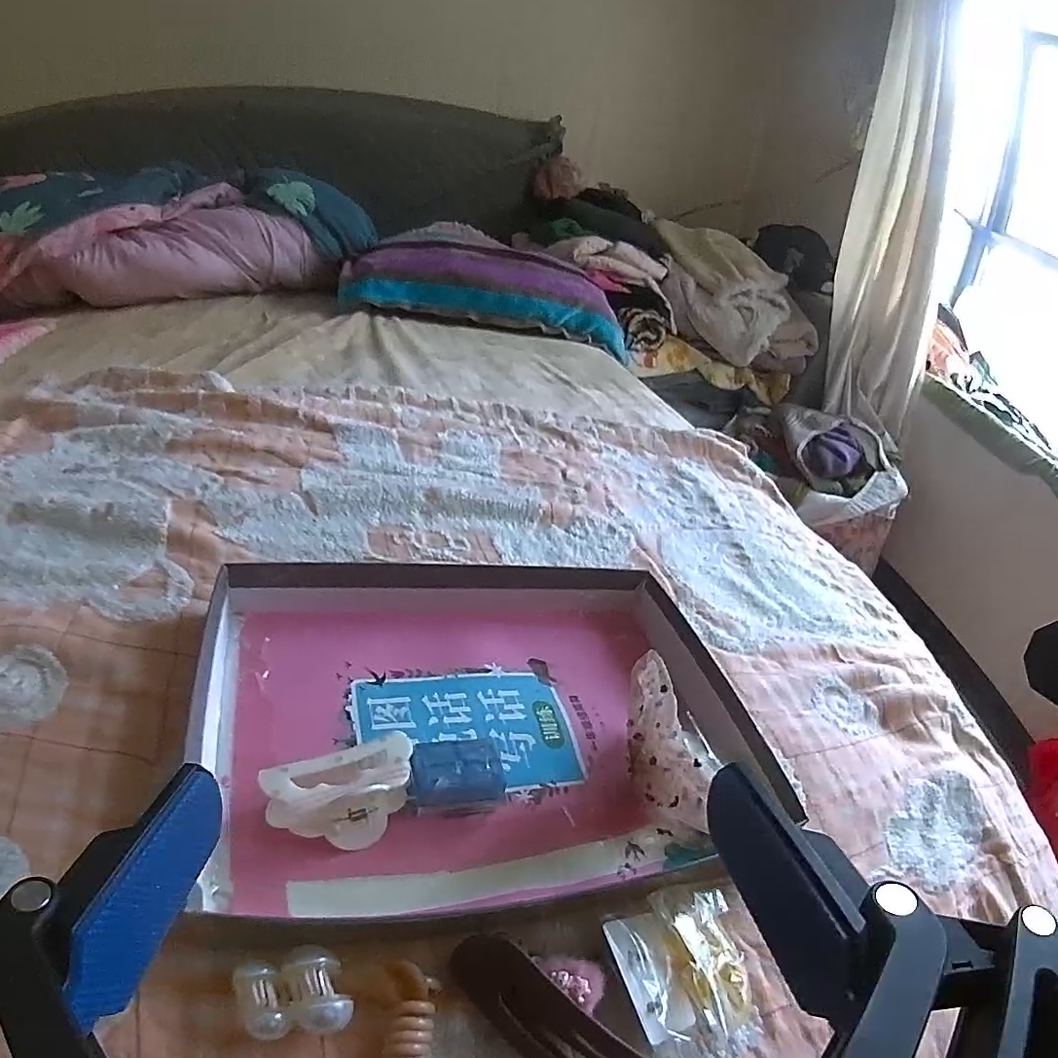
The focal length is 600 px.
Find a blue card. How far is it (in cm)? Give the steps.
Pixel: (512, 710)
Endpoints: (356, 736), (571, 728)
Apparent size = √((571 - 356)² + (736 - 728)²) = 215 px
Physical size ≈ 12.2 cm
Distance = focal length · physical size / apparent size = 600 · 12.2 / 215 = 34.0 cm
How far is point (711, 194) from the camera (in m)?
1.780
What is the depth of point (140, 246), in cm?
90.6
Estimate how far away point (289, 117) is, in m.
1.366
